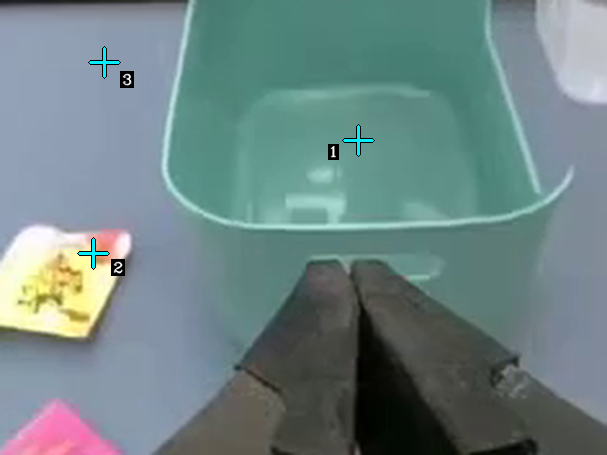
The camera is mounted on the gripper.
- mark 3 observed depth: 67.3 centimeters.
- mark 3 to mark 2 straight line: 23.1 centimeters.
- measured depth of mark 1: 57.8 centimeters.
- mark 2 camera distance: 50.1 centimeters.
